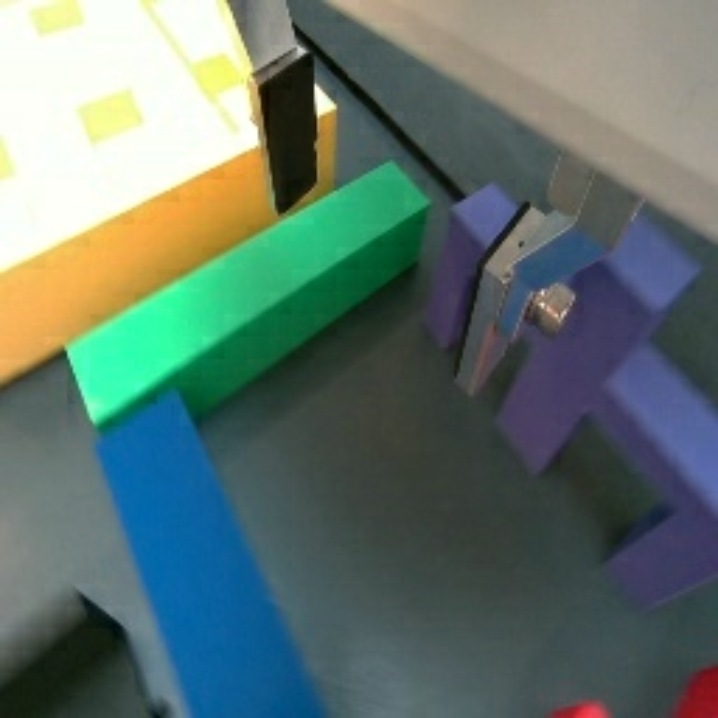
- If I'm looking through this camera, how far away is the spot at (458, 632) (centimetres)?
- 19.4 cm.
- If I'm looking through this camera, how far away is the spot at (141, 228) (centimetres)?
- 23.0 cm.
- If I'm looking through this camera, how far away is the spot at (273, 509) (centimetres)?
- 21.2 cm.
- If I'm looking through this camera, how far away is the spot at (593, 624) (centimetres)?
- 20.0 cm.
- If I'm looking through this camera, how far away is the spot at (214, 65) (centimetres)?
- 28.1 cm.
